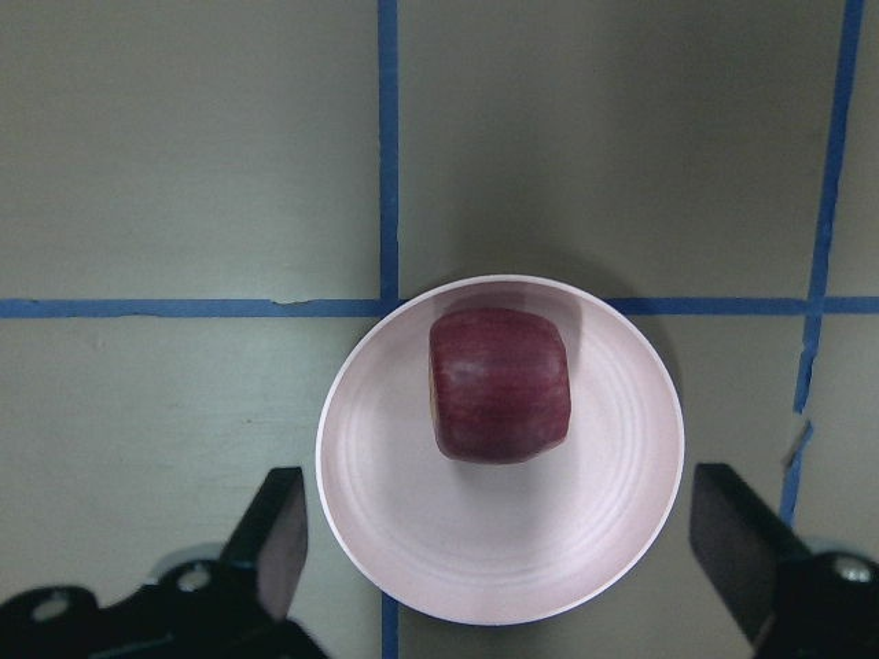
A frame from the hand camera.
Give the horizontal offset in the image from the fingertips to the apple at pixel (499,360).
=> Right by 0.7 centimeters
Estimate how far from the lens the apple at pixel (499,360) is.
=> About 29.1 centimeters
